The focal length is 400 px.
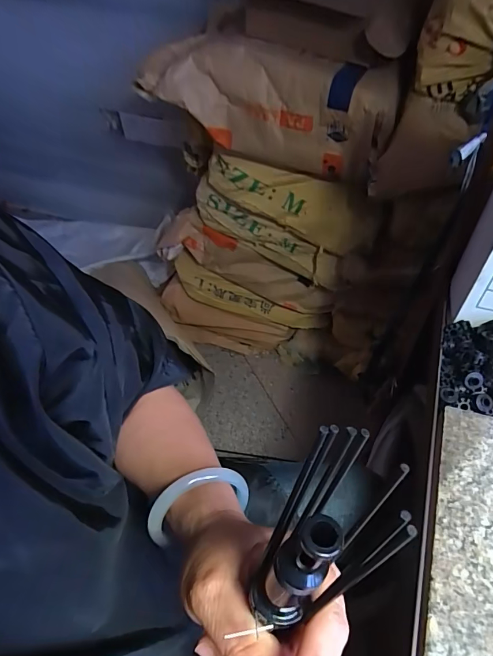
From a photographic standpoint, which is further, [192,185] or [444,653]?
[192,185]

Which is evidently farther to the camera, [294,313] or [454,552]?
[294,313]

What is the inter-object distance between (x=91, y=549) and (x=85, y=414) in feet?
0.268

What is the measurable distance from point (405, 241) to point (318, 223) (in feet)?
0.709

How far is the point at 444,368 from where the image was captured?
0.417 meters

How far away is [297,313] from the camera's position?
1.325 metres

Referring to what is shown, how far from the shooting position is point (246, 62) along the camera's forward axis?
875mm

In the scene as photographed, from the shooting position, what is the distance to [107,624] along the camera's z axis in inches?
9.87

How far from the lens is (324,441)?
0.117m

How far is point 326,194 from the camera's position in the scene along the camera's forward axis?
98.3 centimetres

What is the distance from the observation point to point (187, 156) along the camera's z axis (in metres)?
1.291

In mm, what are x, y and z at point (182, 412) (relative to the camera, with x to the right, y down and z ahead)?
(-52, 74, 338)

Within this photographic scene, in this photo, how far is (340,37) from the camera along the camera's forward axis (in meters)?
0.842

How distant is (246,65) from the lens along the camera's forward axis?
869 millimetres

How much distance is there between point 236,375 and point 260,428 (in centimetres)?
22.6

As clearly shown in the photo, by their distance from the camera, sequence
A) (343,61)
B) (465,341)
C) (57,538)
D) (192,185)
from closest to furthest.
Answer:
1. (57,538)
2. (465,341)
3. (343,61)
4. (192,185)

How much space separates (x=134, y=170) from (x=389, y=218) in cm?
128.6

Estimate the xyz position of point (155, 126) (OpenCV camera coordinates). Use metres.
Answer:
(-0.313, -0.715, 1.646)

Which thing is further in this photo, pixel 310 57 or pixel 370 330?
pixel 370 330

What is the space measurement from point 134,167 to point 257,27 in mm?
1017

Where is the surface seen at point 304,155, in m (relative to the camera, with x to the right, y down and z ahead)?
(0.134, -0.366, 0.932)

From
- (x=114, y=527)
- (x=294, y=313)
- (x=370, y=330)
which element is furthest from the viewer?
(x=294, y=313)

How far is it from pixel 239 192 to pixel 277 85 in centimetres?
25.2
